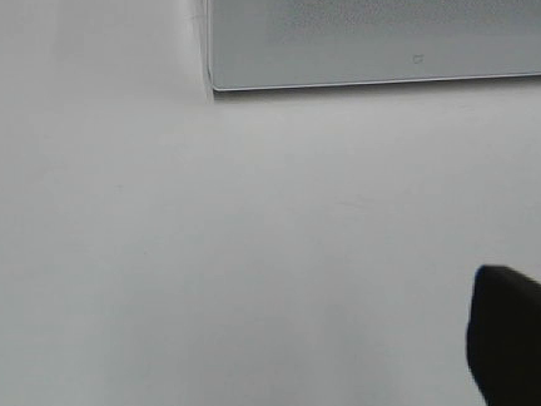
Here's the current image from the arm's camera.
Query: From where the camera stands, is point (358, 123) or point (127, 308) closer?
Result: Point (127, 308)
Query: In three-dimensional space, how far apart are point (127, 308) and point (306, 285)? Measure in mm.
Result: 118 mm
Query: how far between point (125, 140) and point (164, 305)
Measure in mm.
Result: 153 mm
Query: At what distance from the camera does point (125, 140) appear? Measure in mm.
Result: 490 mm
Query: Depth check: is point (416, 188) in front of point (164, 305) from the camera's point of view? Reply YES or NO.
Result: NO
Query: How far is point (56, 13) from where the picture was taken? Measure in mm.
Result: 592 mm
Query: Estimate how far from the lens point (306, 285) is. Measure in mm.
Result: 418 mm
